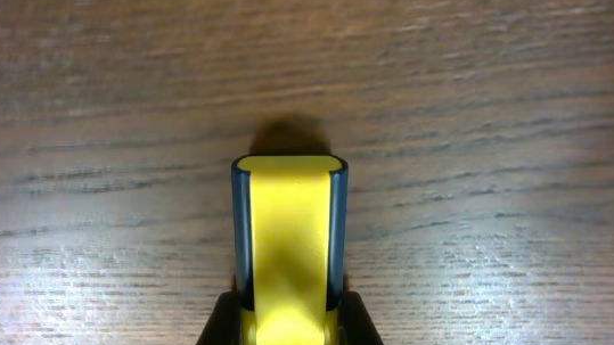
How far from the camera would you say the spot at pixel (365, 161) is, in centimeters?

9 cm

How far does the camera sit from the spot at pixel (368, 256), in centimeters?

9 cm

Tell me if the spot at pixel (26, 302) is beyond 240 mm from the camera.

no

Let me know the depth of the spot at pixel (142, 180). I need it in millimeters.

86 mm

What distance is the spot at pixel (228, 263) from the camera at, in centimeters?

9 cm

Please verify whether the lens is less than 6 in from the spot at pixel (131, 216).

yes

